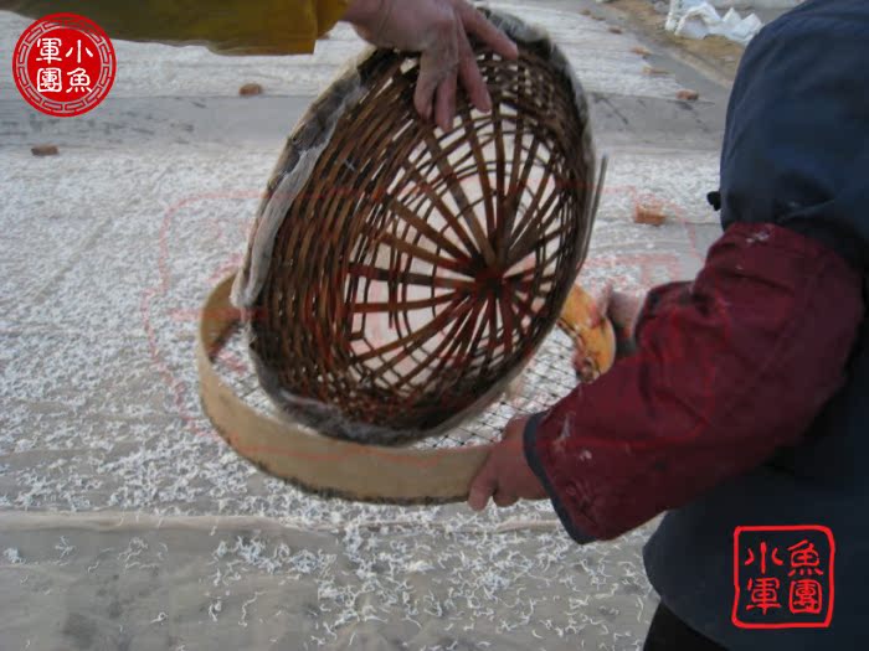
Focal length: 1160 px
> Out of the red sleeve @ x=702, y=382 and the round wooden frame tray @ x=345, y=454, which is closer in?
red sleeve
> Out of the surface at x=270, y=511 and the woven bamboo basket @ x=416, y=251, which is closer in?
woven bamboo basket @ x=416, y=251
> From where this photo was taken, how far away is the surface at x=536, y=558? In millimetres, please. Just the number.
1576
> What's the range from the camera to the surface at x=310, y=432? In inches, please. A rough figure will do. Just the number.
47
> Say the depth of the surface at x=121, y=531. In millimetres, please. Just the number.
1602
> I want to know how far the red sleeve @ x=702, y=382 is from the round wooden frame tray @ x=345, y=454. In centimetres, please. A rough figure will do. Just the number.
40
